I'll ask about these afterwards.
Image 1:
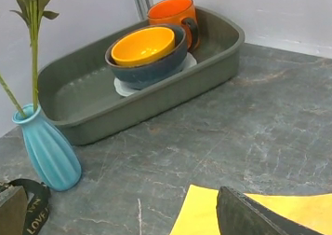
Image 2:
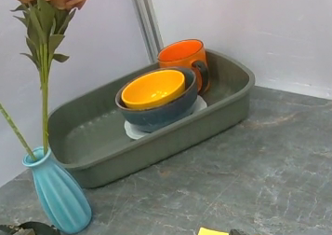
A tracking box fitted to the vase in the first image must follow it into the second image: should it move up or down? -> down
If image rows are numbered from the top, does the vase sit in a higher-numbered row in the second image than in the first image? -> yes
